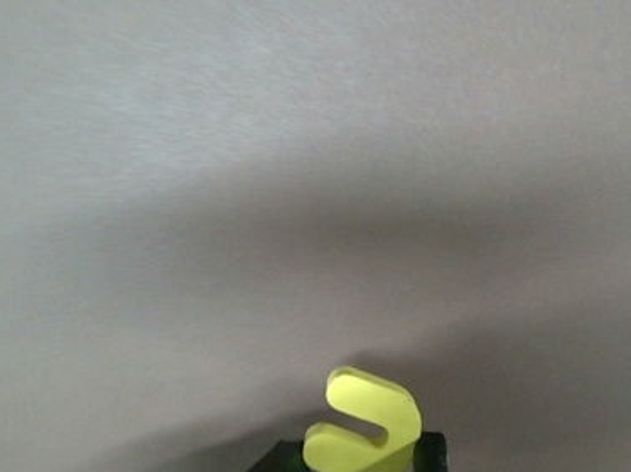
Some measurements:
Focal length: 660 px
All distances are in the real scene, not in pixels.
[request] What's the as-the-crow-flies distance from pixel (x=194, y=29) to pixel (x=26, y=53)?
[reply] 4.2 centimeters
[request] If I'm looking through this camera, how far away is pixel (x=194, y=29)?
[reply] 16.8 centimeters
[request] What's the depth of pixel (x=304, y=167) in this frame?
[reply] 17.1 centimeters
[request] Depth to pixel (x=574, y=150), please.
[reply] 16.9 centimeters
